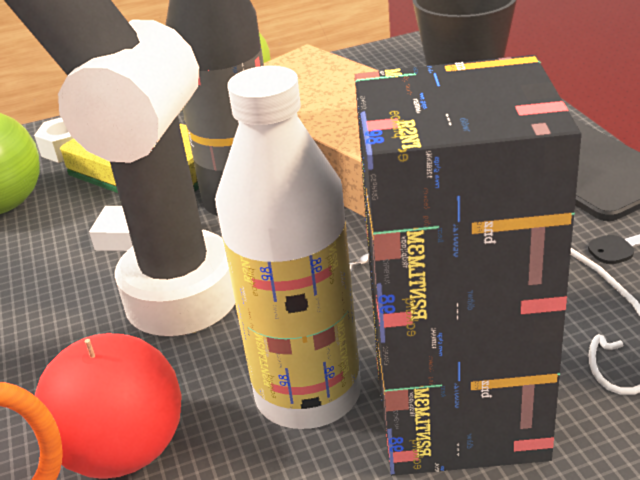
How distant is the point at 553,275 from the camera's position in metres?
0.356

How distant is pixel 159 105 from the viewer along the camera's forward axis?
439 millimetres

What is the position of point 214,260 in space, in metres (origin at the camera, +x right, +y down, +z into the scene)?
(-0.064, 0.012, 0.526)

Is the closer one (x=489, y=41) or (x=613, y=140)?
(x=613, y=140)

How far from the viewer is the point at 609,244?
0.553 meters

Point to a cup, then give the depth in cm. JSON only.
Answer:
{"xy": [463, 30], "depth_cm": 70.0}

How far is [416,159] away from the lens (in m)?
0.322

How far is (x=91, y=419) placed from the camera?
0.402m

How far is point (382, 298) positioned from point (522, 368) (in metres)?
0.077

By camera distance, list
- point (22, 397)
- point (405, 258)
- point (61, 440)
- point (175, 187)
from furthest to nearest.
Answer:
point (175, 187) > point (61, 440) > point (22, 397) > point (405, 258)

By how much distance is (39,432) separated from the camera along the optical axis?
383 mm

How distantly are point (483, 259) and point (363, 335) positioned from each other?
17.3 cm

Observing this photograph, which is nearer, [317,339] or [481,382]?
[481,382]

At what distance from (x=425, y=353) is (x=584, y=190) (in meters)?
0.269

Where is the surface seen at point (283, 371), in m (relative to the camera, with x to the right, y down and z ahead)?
(-0.018, 0.066, 0.433)

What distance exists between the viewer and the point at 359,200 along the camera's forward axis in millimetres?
604

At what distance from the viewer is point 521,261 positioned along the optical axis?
351 millimetres

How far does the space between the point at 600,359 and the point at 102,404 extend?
0.870ft
